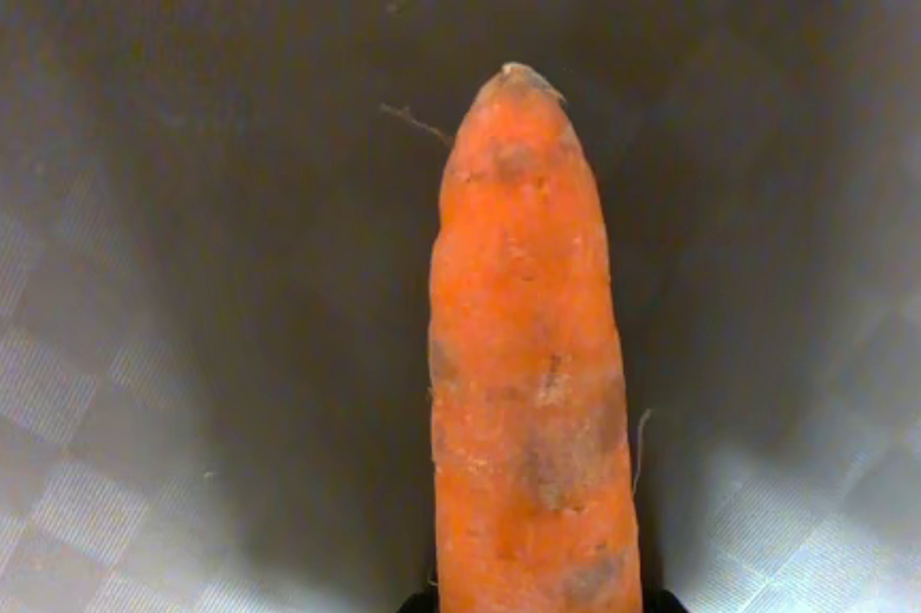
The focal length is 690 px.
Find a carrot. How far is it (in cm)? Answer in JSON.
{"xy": [534, 522], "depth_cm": 7.6}
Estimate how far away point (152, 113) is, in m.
0.076
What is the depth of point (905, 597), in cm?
9.5
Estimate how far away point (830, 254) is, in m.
0.080
